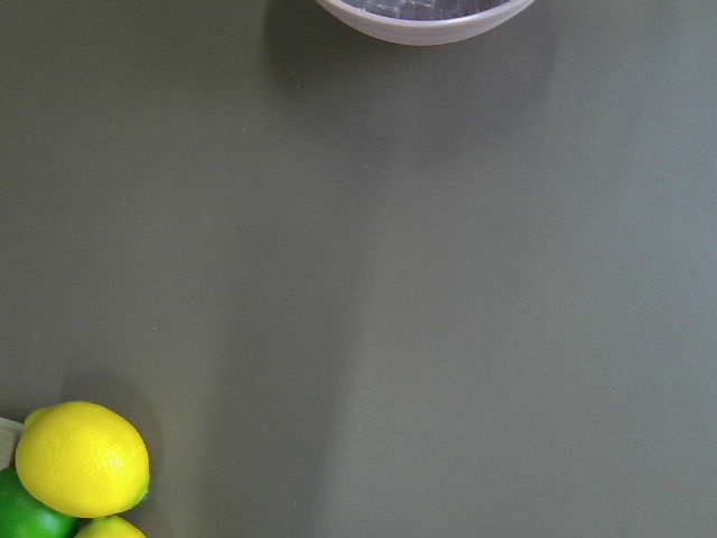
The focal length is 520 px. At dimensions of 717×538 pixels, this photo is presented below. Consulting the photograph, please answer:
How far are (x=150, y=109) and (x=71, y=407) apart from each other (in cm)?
21.5

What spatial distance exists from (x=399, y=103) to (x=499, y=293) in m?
0.15

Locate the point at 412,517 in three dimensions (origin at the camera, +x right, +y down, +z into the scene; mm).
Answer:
(37, 174, 360)

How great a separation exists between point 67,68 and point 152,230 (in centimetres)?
13.7

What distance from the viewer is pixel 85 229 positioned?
1.247 ft

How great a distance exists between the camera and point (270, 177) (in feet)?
1.21

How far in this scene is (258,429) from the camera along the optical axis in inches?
14.54

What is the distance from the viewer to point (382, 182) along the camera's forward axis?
361mm

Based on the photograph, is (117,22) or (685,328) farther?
(117,22)

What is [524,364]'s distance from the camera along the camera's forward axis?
35.3 cm

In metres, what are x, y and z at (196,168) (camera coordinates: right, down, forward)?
(-0.117, -0.071, 0.373)

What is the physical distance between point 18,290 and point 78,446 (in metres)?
0.13

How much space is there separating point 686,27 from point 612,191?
4.68 inches

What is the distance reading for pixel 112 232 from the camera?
1.241 ft

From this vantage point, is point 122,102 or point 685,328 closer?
point 685,328

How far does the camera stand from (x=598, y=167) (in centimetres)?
34.8

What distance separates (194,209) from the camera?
373mm

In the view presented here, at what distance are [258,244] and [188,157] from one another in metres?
0.08

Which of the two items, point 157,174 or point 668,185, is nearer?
point 668,185

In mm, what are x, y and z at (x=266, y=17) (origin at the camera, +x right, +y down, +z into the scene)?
(-67, -178, 368)

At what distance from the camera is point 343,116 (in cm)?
36.3
